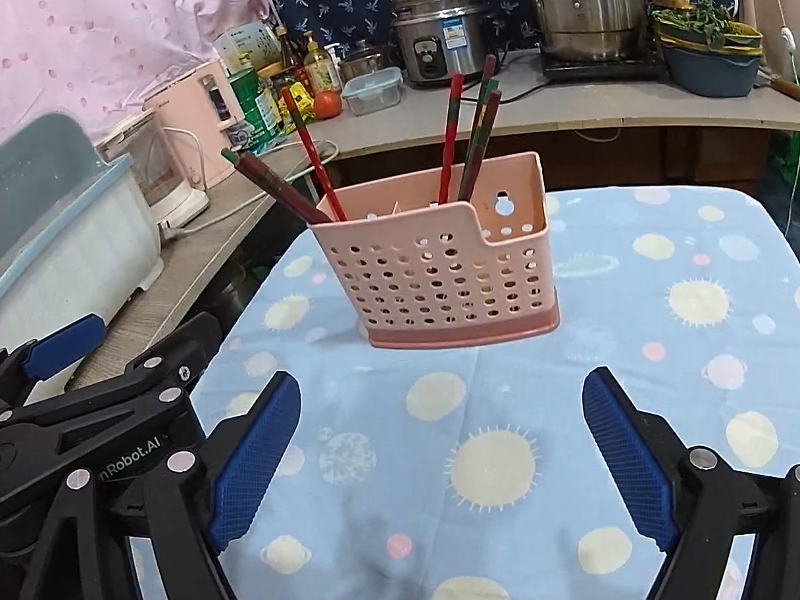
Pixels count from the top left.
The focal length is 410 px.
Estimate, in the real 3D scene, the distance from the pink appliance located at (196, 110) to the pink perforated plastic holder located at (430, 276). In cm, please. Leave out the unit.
67.2
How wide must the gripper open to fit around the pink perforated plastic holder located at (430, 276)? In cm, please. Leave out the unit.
17.8
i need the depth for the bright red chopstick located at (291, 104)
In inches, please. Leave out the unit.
12.3
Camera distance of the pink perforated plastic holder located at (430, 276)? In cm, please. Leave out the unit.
32.4
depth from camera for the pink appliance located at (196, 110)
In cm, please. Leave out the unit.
66.4
